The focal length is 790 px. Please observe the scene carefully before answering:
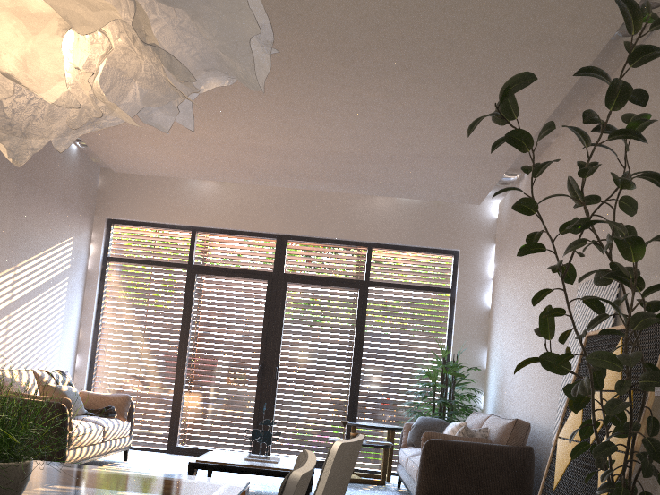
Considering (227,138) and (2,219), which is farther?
(227,138)

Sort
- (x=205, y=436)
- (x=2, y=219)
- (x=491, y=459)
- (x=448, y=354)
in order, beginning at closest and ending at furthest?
(x=491, y=459) → (x=2, y=219) → (x=448, y=354) → (x=205, y=436)

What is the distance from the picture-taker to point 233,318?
10157mm

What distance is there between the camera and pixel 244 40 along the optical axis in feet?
5.59

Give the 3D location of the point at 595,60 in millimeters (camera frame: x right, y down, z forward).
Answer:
(1916, -1342, 5851)

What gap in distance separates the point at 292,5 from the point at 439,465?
3.70 m

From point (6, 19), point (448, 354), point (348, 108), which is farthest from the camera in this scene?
point (448, 354)

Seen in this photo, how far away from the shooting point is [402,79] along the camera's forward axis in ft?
20.3

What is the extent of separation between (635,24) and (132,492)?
3379 millimetres

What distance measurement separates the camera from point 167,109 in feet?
6.85

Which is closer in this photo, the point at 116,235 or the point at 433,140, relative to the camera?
the point at 433,140

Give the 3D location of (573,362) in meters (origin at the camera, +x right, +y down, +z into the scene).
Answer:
(1.84, 0.87, 5.95)

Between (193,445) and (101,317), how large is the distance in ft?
6.67

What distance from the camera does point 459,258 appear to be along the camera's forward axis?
10085 millimetres

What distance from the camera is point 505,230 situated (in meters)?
9.56

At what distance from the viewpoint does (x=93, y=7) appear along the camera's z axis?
1654 millimetres

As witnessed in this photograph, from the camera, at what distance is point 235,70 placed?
1.83m

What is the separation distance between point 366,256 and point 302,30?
16.5 feet

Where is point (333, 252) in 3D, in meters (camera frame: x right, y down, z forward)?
(0.05, 0.07, 10.29)

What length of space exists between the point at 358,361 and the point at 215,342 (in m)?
1.85

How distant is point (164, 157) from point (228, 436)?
3.56 metres

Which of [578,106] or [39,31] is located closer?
[39,31]

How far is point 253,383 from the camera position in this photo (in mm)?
10007
